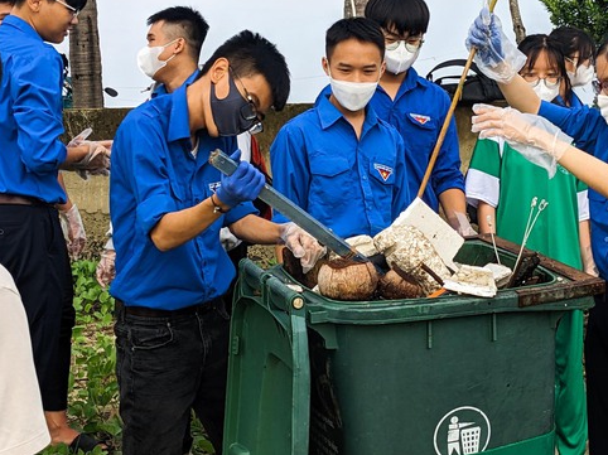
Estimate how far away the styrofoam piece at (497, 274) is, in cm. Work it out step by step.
Edges: (489, 262), (505, 284)
True size ≈ 7.7 cm
Apparent size = √((505 − 489)² + (284 − 262)²) = 27 px
Focal length ≈ 880 px
Distance = focal length × true size / apparent size = 880 × 7.7 / 27 = 251.0 cm
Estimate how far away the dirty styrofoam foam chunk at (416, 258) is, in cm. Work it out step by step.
Edges: (389, 226), (435, 291)
True size ≈ 21.7 cm
Apparent size = √((435 − 389)² + (291 − 226)²) = 80 px
Distance = focal length × true size / apparent size = 880 × 21.7 / 80 = 238.7 cm
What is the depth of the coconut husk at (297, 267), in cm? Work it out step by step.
Edges: (282, 249), (327, 257)
True size ≈ 13.5 cm
Apparent size = √((327 − 282)² + (257 − 249)²) = 46 px
Distance = focal length × true size / apparent size = 880 × 13.5 / 46 = 258.3 cm
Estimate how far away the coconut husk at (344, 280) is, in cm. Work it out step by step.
Edges: (316, 280), (379, 280)
True size ≈ 16.0 cm
Apparent size = 379 − 316 = 63 px
Distance = focal length × true size / apparent size = 880 × 16.0 / 63 = 223.5 cm
